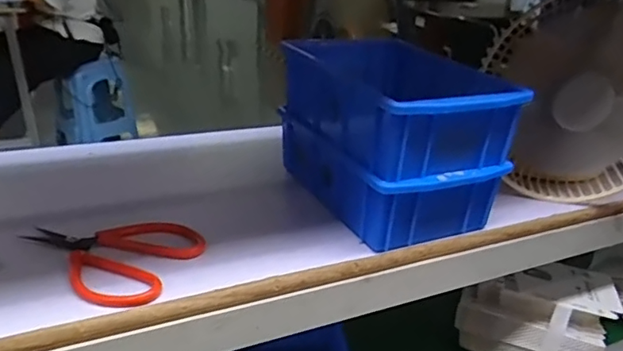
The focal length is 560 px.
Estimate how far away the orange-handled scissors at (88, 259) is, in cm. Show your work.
Edge pixels: (23, 239), (194, 230)
Real size across the view ≈ 12.3 cm
Size in pixels = √((194 - 23)² + (239 - 230)²) = 171 px
Depth = focal length · real size / size in pixels = 560 · 12.3 / 171 = 40.3 cm
